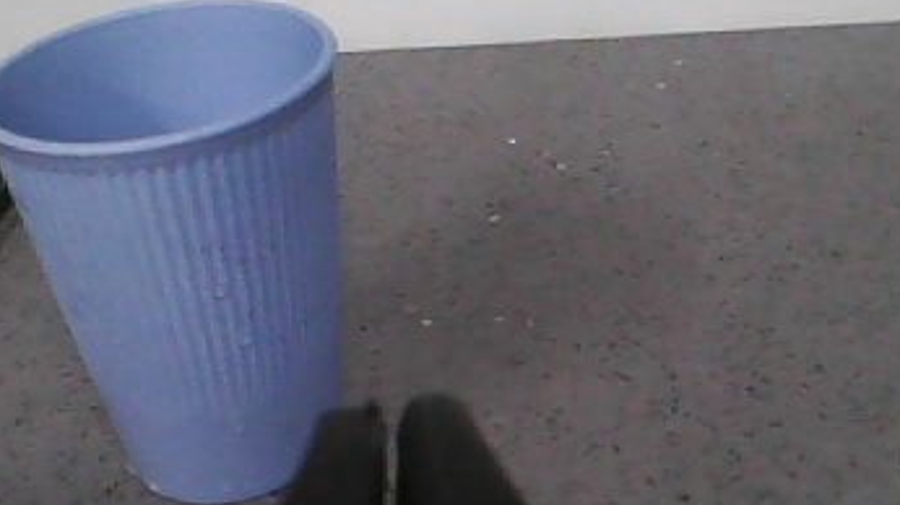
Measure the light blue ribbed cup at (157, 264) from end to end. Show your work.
Real span ≈ 12.2 cm
Edge pixels: (151, 10), (164, 494)
Span in pixels = √((164 − 151)² + (494 − 10)²) = 484 px
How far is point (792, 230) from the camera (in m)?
0.396
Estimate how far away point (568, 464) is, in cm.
31.4
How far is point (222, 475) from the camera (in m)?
0.310
